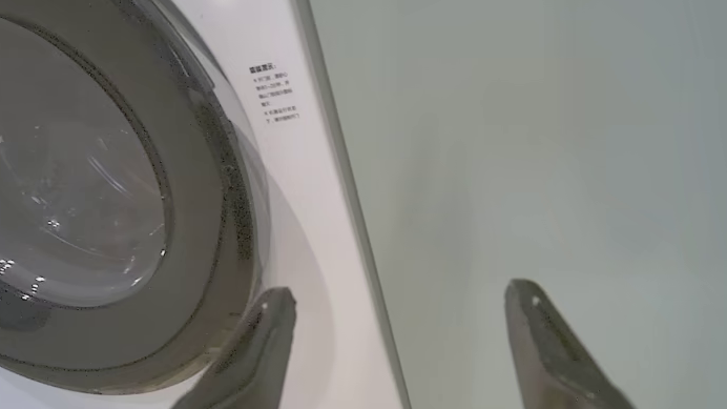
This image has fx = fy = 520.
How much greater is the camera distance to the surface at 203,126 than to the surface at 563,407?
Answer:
32.9 cm
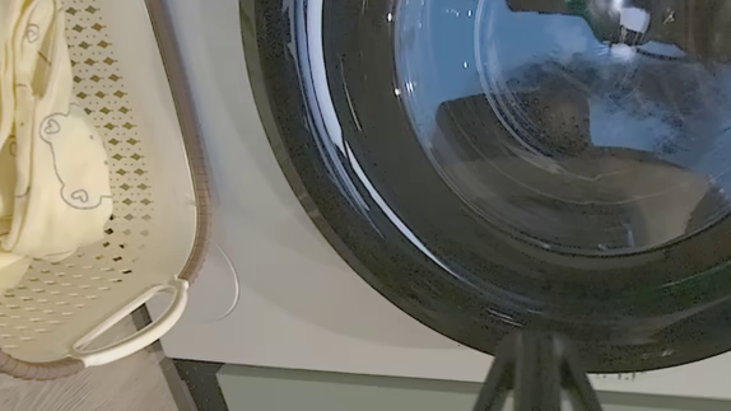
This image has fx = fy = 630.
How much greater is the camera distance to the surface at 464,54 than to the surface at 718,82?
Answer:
7.3 cm
